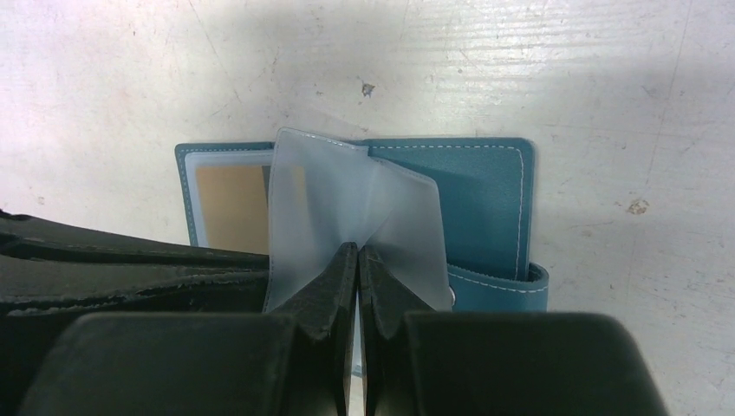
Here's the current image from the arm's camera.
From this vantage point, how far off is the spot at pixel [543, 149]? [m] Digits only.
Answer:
0.117
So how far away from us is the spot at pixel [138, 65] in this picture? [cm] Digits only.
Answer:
18.4
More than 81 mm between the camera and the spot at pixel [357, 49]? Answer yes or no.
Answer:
yes
